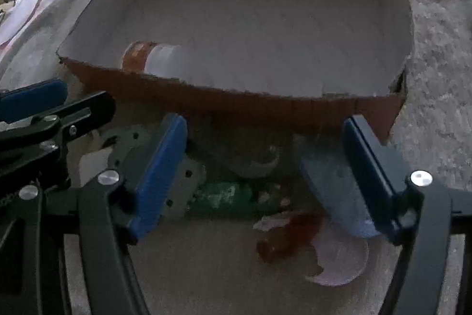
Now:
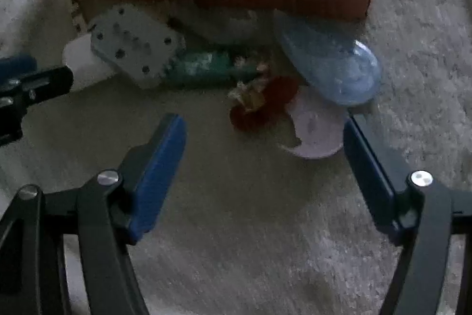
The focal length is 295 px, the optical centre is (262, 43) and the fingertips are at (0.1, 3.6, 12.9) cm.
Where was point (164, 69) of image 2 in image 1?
[188, 201]
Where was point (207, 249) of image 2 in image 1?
out of view
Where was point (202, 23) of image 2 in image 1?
[222, 148]
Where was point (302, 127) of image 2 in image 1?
[324, 255]
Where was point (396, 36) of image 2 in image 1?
[416, 153]
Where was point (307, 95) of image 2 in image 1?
[329, 227]
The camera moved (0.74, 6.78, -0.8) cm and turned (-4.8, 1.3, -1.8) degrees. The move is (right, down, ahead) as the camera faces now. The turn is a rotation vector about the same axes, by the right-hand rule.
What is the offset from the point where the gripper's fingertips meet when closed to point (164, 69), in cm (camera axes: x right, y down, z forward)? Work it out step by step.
Match in image 1: (188, 201)
Lens distortion: too large to triangulate
Depth by eye ~ 17.3 cm
Right of the camera ~ -6.0 cm
Down from the camera ~ 1.6 cm
Offset = (right, down, depth) - fingertips = (-6.0, 1.6, 17.3) - (0.1, 3.6, 12.9) = (-6.1, -2.0, 4.4) cm
Would the fingertips close on that exact spot? no
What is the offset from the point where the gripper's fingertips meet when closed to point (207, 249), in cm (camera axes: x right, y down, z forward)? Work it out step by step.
Match in image 1: out of view, so can't triangulate
Depth by eye ~ 12.2 cm
Right of the camera ~ -2.8 cm
Down from the camera ~ 10.5 cm
Offset = (right, down, depth) - fingertips = (-2.8, 10.5, 12.2) - (0.1, 3.6, 12.9) = (-2.9, 6.9, -0.7) cm
Would the fingertips close on that exact spot? no
